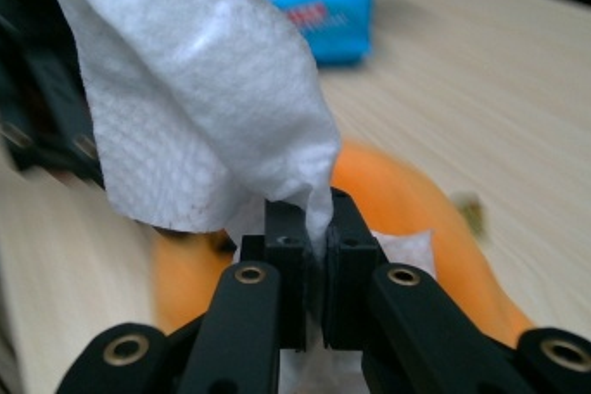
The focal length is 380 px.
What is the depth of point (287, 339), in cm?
7.8
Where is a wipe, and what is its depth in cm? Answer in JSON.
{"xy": [218, 135], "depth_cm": 8.2}
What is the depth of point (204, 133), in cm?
8.3
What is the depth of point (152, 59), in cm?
7.4
